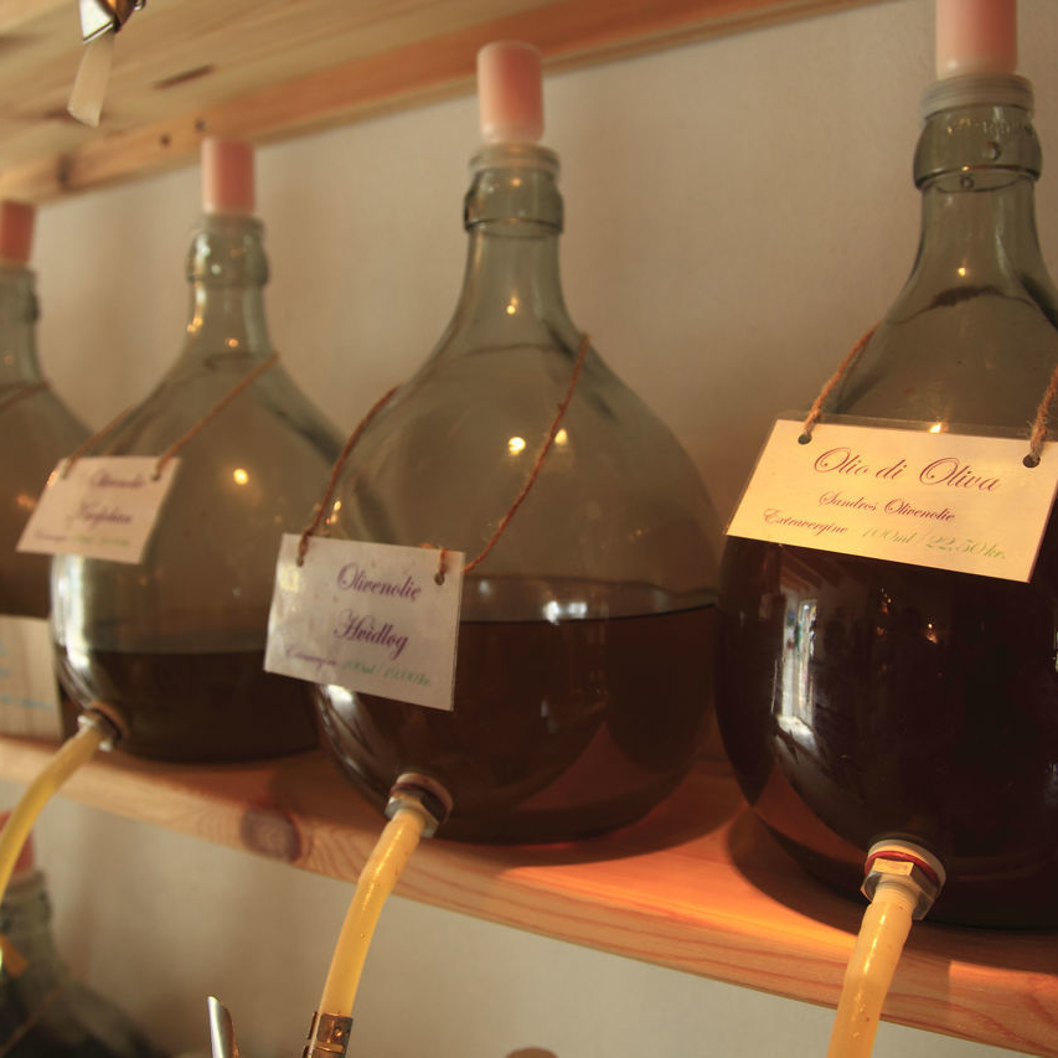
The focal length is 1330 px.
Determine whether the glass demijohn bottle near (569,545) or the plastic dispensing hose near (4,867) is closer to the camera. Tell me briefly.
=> The glass demijohn bottle sits closer.
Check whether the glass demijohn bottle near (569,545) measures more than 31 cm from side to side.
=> Nope
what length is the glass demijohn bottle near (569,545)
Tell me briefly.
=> Around 41.5 cm, longest side.
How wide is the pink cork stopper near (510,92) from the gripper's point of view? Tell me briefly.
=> That'd be about 3.6 cm.
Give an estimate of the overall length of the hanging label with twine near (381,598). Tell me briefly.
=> About 21.9 cm.
